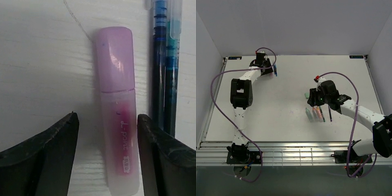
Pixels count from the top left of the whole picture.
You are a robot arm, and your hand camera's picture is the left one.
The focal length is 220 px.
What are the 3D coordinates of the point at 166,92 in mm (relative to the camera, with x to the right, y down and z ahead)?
(51, -4, 157)

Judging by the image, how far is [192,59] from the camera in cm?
16.4

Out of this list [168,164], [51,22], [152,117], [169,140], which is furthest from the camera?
[152,117]

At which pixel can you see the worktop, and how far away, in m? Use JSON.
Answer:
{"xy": [8, 25], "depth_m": 0.138}

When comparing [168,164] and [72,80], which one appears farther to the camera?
[72,80]

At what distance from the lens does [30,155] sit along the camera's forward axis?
0.264ft

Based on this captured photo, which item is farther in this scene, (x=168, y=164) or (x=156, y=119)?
(x=156, y=119)

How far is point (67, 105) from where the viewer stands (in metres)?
0.15

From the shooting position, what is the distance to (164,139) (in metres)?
0.10

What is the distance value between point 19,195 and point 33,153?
20mm

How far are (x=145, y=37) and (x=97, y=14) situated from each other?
0.04 m

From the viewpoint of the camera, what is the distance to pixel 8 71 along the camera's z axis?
0.467 feet

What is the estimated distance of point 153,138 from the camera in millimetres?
96

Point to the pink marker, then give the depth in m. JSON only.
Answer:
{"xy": [121, 147], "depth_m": 0.148}

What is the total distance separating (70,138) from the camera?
0.428 feet

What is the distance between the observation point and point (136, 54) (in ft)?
0.51

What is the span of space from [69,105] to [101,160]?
0.05 m

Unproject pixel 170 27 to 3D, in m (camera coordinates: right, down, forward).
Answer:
(0.051, -0.049, 0.148)

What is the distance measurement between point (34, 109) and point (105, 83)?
50mm
